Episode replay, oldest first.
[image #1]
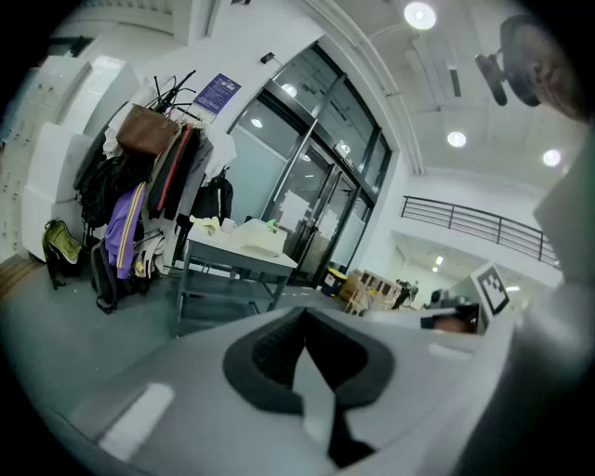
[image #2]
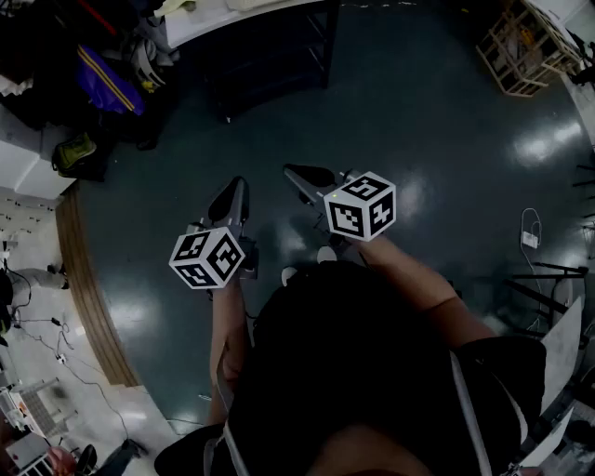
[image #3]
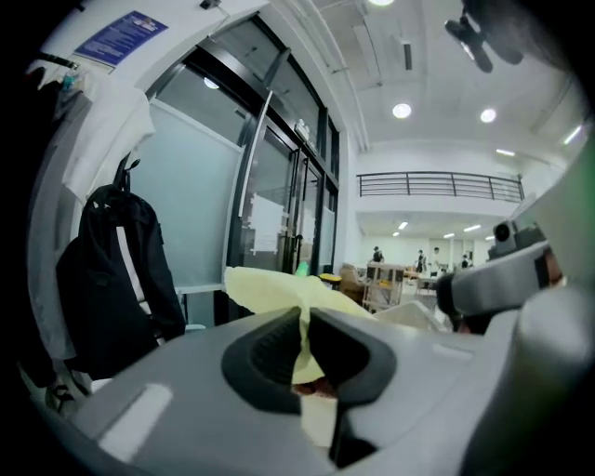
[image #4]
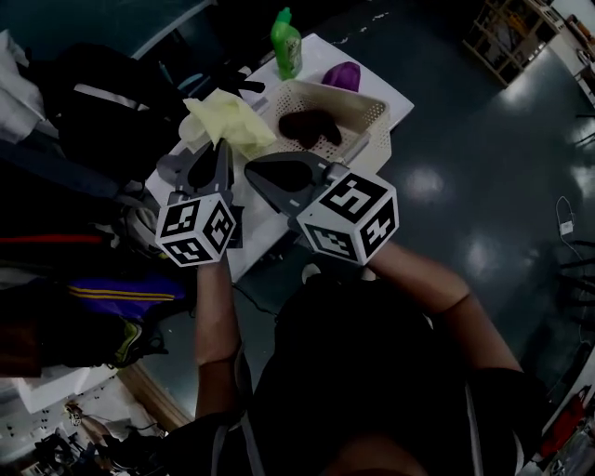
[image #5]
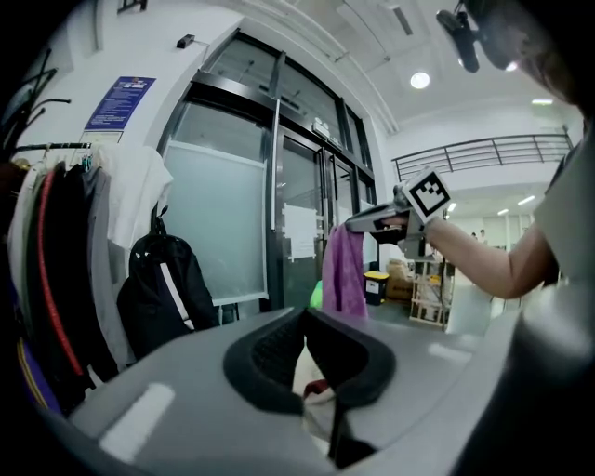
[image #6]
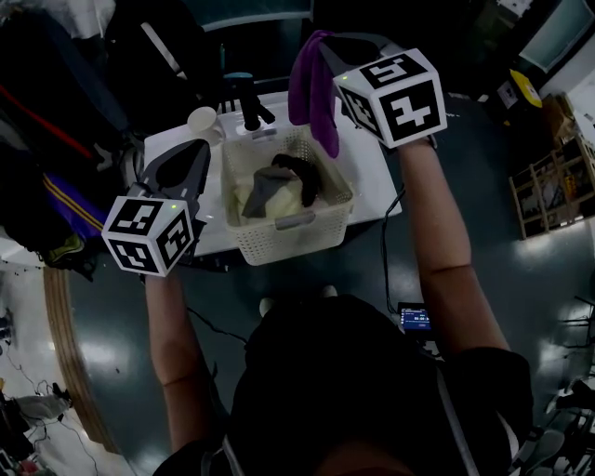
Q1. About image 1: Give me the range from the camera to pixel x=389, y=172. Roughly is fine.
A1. Close to 3.5 meters.

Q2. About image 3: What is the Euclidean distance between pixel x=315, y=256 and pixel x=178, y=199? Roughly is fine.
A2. That's roughly 2.1 meters.

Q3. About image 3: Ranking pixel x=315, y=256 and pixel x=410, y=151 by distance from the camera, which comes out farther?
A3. I think pixel x=410, y=151.

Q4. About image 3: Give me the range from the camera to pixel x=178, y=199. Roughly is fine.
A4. The camera is 0.7 meters from pixel x=178, y=199.

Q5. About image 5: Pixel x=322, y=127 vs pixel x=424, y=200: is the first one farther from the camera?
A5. yes

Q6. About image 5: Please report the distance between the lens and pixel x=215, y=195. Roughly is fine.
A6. It's about 1.0 meters away.

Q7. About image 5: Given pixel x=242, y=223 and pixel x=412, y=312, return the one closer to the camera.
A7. I'd say pixel x=242, y=223.

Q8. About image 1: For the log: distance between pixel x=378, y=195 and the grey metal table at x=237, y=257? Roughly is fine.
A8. Approximately 4.0 meters.

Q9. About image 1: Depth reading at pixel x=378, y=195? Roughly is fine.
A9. That's 3.6 meters.

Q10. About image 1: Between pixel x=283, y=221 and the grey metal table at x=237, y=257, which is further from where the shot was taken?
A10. My answer is pixel x=283, y=221.

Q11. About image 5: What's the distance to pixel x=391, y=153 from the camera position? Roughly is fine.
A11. Close to 3.7 meters.

